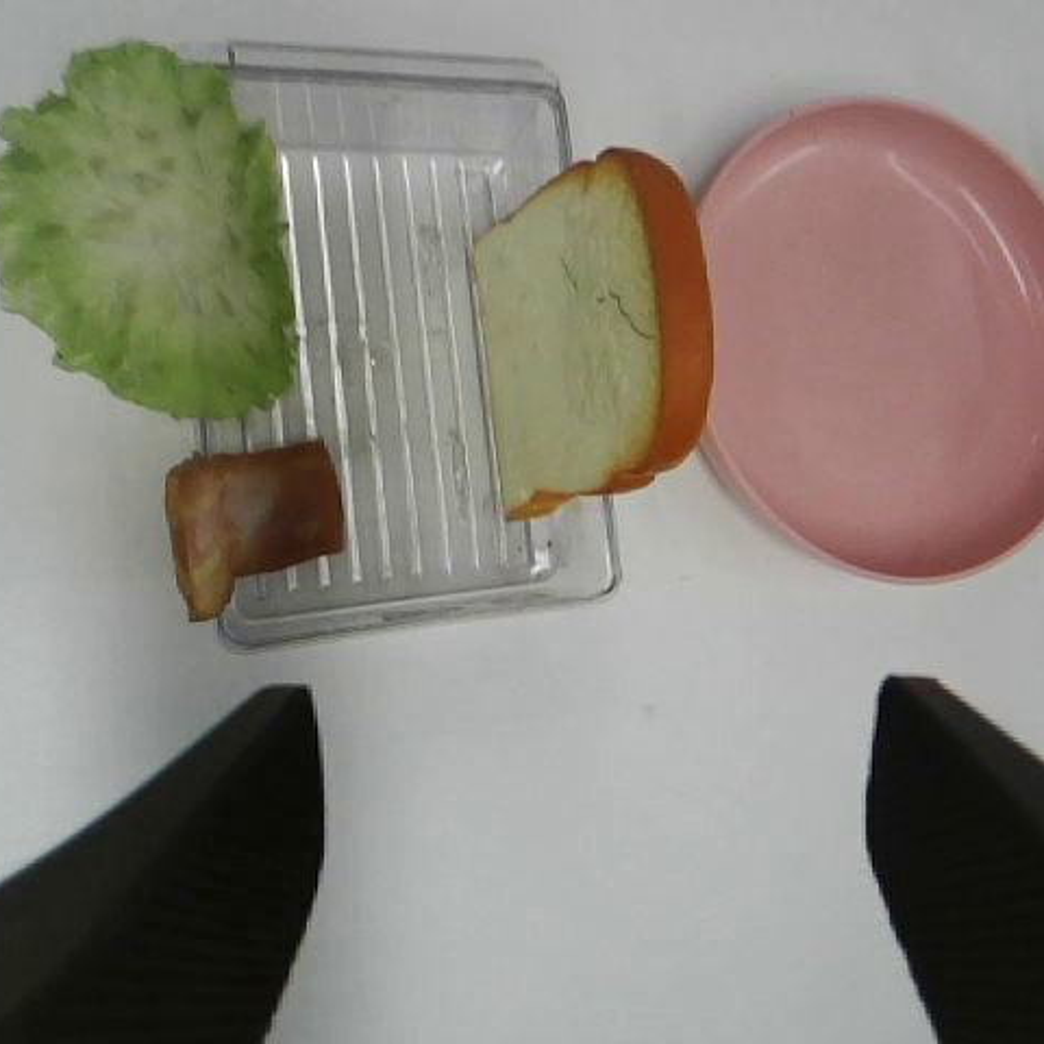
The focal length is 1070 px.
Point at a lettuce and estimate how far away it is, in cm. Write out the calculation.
Position in the image: (133, 194)
Opposite edges: (115, 45), (156, 406)
Span in the image = √((156 - 115)² + (406 - 45)²) = 363 px
Actual span ≈ 10.5 cm
Depth = focal length · actual span / span in the image = 1070 · 10.5 / 363 = 31.0 cm
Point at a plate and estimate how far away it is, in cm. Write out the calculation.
Position in the image: (903, 414)
Opposite edges: (897, 104), (906, 580)
Span in the image = √((906 - 897)² + (580 - 104)²) = 476 px
Actual span ≈ 20.5 cm
Depth = focal length · actual span / span in the image = 1070 · 20.5 / 476 = 46.1 cm
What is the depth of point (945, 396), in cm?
48.7
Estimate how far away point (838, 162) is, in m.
0.476
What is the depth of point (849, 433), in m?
0.466
